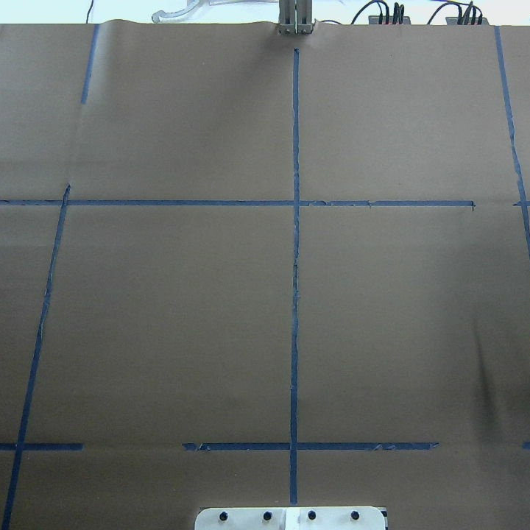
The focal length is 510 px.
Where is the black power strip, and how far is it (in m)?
(472, 17), 1.131 m
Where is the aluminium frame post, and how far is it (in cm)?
(295, 17), 99.3 cm
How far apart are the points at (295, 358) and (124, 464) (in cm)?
29.0
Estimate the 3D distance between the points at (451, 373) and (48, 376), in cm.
62.1
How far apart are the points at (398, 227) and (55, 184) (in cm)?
60.4
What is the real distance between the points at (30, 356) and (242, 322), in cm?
33.0
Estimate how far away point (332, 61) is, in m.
1.01
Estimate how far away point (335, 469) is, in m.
0.74
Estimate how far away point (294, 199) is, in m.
0.90
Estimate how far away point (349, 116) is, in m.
0.97
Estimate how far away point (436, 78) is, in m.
0.99
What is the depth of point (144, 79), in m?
0.99
